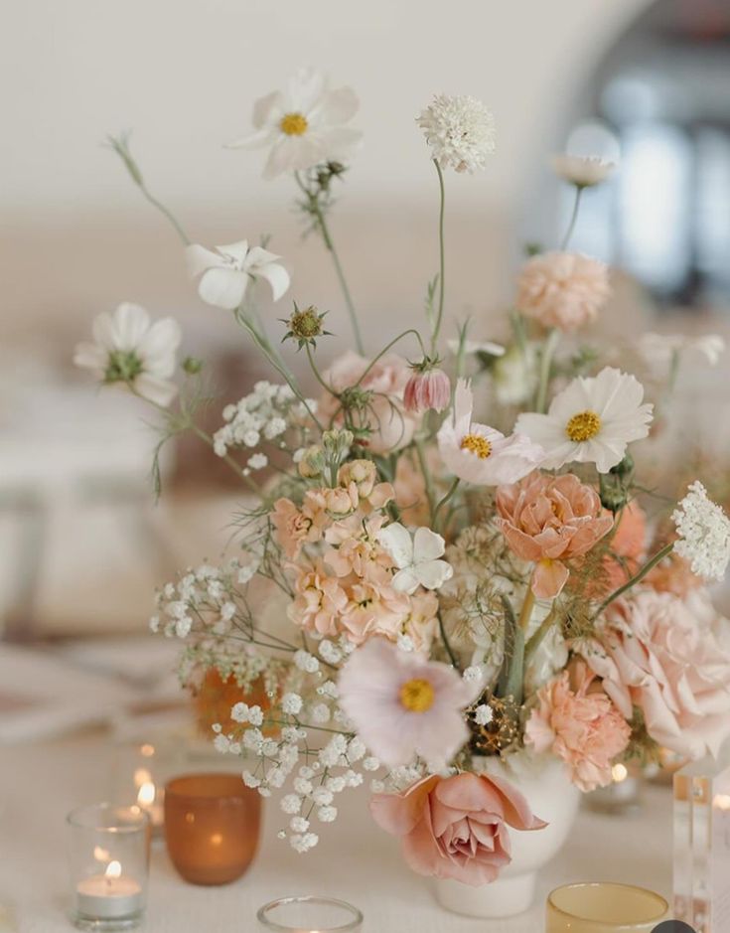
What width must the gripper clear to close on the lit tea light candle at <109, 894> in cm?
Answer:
~4 centimetres.
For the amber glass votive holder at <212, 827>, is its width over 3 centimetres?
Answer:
Yes.
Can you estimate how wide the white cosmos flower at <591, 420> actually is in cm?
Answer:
~6 centimetres.
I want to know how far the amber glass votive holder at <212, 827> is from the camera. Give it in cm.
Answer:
~123 centimetres.
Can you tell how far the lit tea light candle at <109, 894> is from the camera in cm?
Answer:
~117 centimetres.
